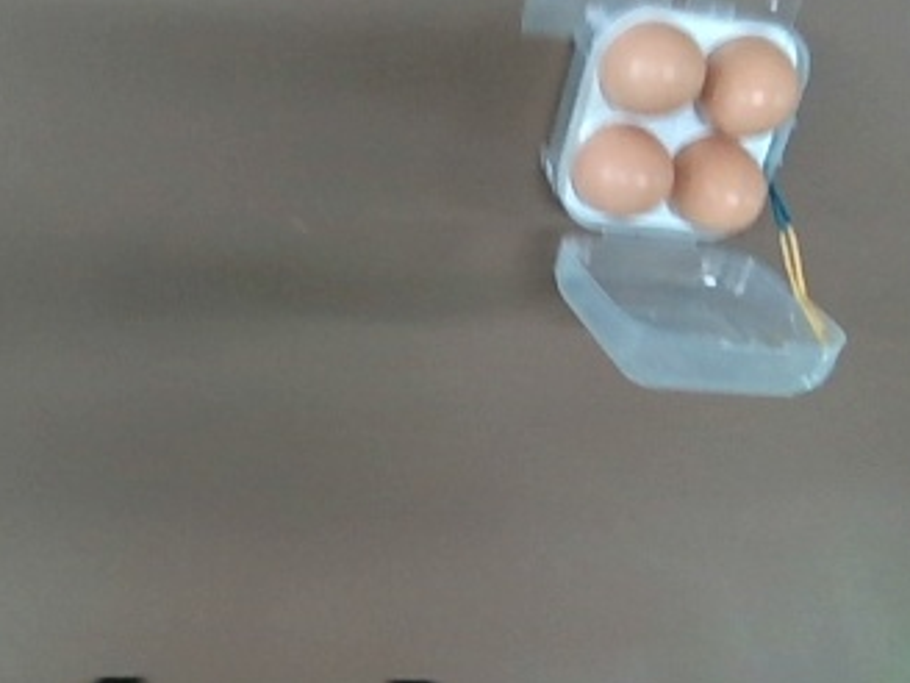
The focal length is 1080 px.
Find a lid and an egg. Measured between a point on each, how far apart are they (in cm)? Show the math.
Lid: at (631, 292), depth ≈ 45.9 cm
Egg: at (653, 65), depth ≈ 44.8 cm
Gap in the image plane ≈ 9.5 cm
Depth gap = 45.9 − 44.8 = 1.1 cm
Straight-line distance = √(gap in the image plane² + depth gap²) = √(9.5² + 1.1²) = 9.6 cm
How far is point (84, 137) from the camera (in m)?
0.471
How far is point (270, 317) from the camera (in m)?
0.528
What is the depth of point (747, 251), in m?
0.551
